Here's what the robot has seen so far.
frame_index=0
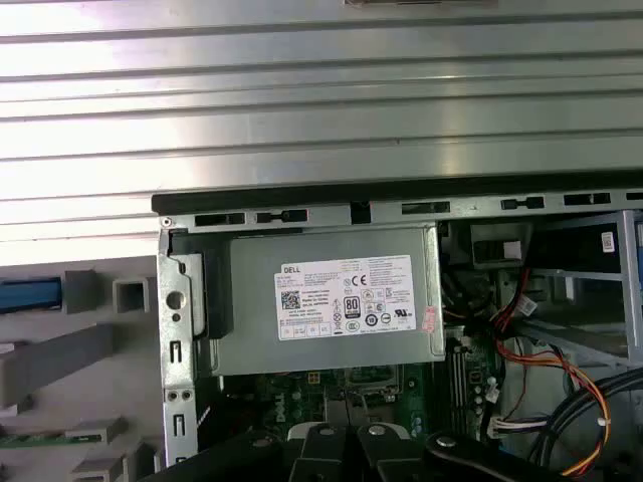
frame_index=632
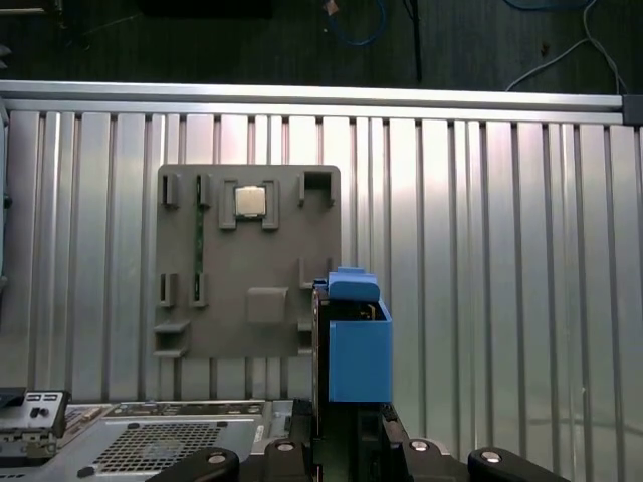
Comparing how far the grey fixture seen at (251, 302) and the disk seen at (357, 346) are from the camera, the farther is the grey fixture.
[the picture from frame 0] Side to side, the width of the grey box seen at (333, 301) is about 7.6 centimetres.
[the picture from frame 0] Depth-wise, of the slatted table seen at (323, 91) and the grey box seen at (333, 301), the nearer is the grey box.
